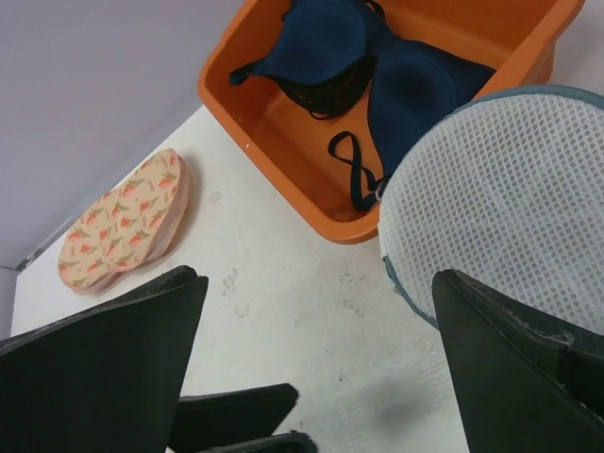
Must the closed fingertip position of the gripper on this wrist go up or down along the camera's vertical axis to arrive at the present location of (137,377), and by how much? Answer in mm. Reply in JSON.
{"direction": "down", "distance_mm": 18}

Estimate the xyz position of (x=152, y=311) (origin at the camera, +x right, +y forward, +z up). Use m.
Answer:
(-0.039, 0.109, -0.022)

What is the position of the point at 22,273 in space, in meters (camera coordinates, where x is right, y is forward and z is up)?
(-0.622, 0.940, -0.104)

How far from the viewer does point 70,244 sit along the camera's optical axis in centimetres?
75.6

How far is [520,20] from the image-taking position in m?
0.333

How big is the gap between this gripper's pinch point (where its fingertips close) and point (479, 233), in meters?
0.130

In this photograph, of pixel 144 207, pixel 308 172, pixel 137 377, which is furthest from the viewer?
pixel 144 207

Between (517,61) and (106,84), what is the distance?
0.628 m

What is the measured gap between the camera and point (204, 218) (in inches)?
24.12

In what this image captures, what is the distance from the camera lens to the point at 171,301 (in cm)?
12.2

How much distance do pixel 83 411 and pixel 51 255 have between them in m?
0.937

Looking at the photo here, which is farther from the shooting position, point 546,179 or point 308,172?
point 308,172

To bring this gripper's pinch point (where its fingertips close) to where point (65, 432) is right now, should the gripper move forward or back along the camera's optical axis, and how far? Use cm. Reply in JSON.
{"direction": "back", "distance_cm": 7.5}

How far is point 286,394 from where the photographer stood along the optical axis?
10.52 inches

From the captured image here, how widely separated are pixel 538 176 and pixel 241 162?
0.445 metres

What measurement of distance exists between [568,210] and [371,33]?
1.033 feet

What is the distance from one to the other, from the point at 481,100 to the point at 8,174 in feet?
2.728

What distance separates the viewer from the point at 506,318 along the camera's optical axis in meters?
0.092

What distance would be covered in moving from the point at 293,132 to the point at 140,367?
0.475 meters

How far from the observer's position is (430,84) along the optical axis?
15.32 inches

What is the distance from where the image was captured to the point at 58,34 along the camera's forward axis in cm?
59.9

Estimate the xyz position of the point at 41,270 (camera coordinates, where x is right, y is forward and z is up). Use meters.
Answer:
(-0.548, 0.887, -0.092)

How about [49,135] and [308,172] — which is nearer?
[308,172]

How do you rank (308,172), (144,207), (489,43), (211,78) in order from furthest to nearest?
(144,207)
(211,78)
(308,172)
(489,43)

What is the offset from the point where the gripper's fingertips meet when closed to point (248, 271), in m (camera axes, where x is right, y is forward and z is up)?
(-0.071, 0.371, -0.038)

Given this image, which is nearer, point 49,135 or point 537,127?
point 537,127

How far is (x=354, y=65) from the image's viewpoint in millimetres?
452
